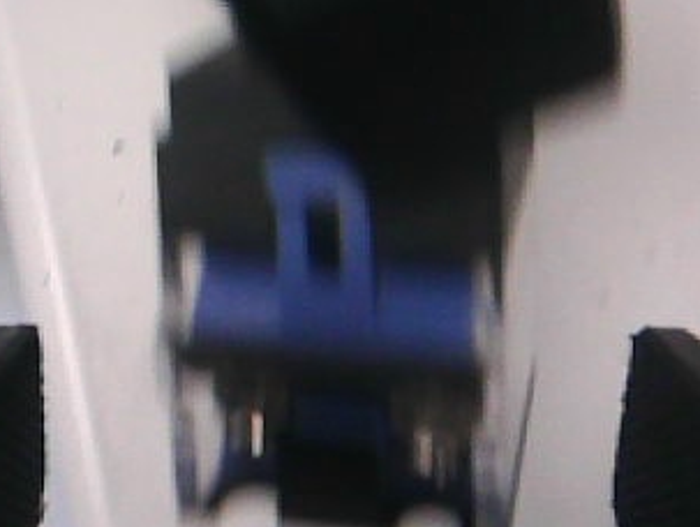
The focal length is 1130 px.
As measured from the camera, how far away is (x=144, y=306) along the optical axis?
32.3 centimetres

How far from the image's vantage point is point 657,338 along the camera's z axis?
0.11m

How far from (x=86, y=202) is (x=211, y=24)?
7.0cm

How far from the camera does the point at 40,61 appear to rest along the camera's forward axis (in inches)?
13.02

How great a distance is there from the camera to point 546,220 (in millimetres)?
374

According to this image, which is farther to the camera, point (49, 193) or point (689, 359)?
point (49, 193)

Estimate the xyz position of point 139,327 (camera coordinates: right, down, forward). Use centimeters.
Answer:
(-5.9, 1.8, 32.2)

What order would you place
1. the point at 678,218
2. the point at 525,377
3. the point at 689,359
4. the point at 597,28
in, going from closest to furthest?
the point at 597,28
the point at 689,359
the point at 525,377
the point at 678,218

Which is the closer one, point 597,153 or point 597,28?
point 597,28

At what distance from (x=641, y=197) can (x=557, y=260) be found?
0.132ft

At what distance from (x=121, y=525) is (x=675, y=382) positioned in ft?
0.77

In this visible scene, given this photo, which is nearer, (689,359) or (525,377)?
(689,359)

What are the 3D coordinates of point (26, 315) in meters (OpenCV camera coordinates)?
(-0.091, 0.014, 0.324)

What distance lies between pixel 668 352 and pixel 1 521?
6.1 cm

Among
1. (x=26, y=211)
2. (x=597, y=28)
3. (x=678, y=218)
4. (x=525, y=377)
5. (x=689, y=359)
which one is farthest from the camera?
(x=678, y=218)

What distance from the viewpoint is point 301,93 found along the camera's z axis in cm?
8.0

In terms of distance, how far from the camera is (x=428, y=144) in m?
0.08

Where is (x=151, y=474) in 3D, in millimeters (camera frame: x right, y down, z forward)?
(-54, 56, 315)

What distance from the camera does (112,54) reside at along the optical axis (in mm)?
337

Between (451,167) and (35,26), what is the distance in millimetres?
273

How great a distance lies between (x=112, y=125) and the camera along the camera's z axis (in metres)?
0.33

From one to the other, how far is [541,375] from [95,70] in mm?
166

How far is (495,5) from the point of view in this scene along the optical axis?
0.07 metres
